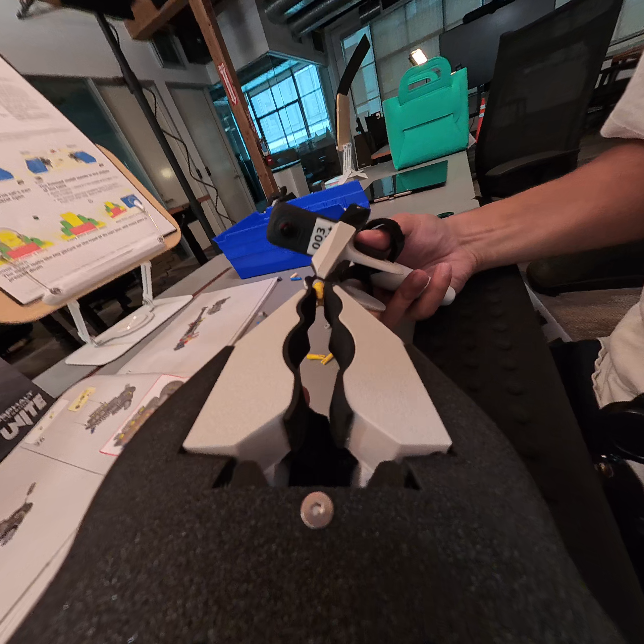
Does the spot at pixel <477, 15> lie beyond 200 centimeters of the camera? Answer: yes
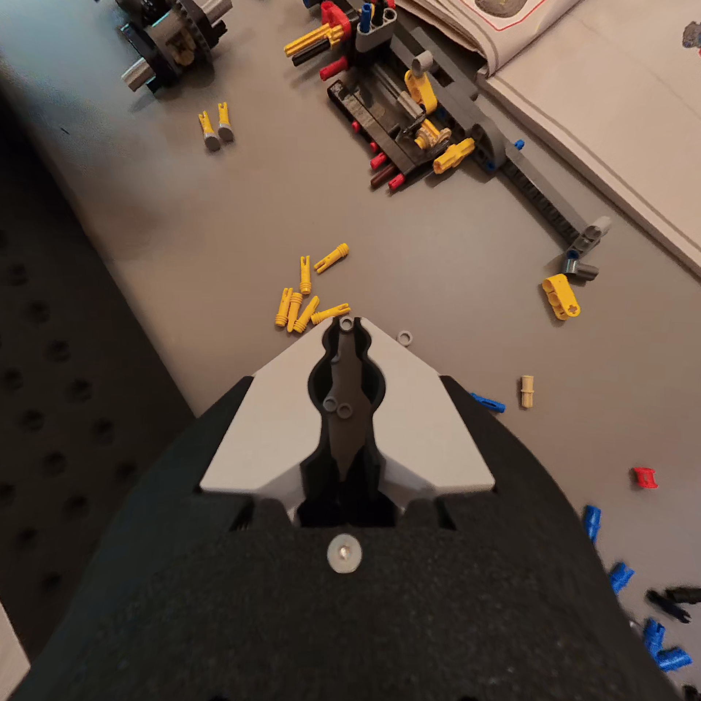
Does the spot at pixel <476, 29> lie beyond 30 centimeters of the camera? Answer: no
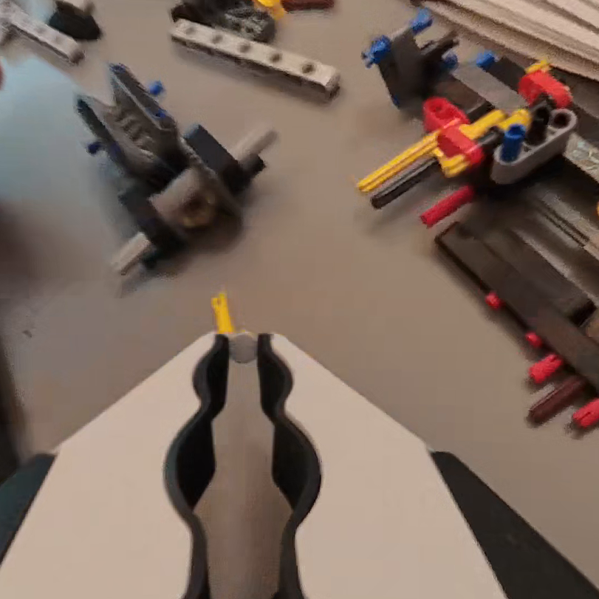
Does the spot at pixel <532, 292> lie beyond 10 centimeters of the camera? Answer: yes
